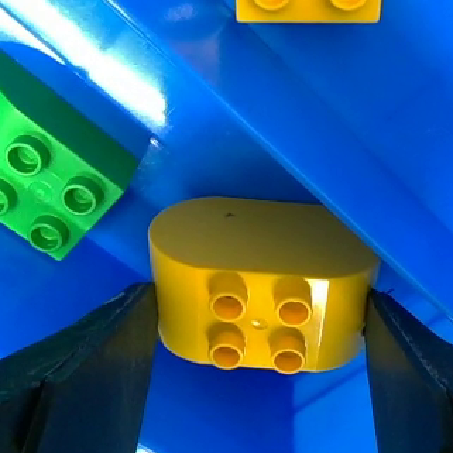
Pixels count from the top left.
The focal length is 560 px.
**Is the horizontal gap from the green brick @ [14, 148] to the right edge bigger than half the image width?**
yes

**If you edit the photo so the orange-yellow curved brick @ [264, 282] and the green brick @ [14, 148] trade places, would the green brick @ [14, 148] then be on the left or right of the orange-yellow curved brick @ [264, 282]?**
right

